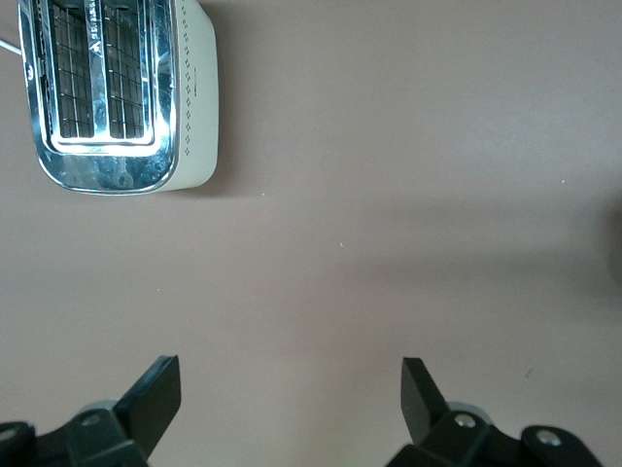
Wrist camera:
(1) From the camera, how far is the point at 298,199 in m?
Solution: 0.567 meters from the camera.
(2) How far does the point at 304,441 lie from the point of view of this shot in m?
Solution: 0.637 meters, roughly.
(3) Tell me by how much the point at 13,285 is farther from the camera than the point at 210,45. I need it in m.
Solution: It's 0.114 meters deeper.
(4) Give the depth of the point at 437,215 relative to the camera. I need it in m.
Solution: Roughly 0.567 meters from the viewpoint.
